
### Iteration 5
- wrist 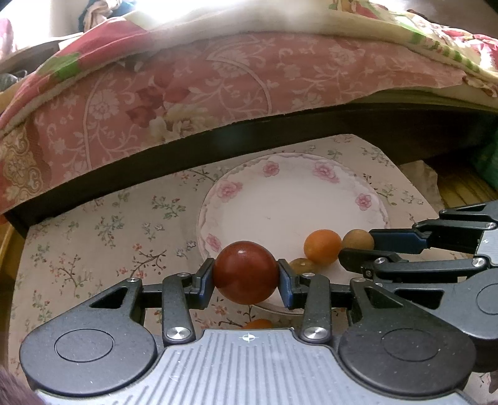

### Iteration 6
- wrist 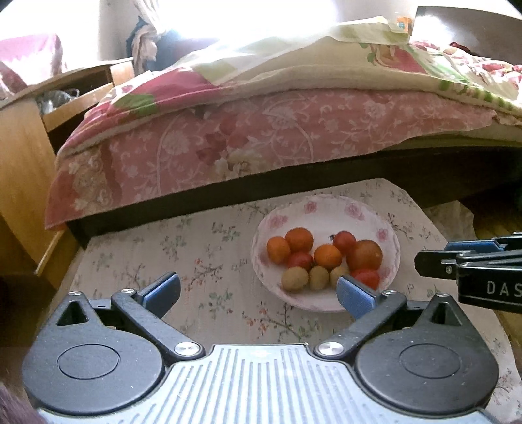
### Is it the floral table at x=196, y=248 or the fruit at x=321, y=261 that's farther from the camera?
The floral table is further away.

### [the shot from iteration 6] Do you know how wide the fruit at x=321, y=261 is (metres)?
Just about 0.032 meters.

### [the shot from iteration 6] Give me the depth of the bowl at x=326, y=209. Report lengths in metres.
Roughly 0.346 meters.

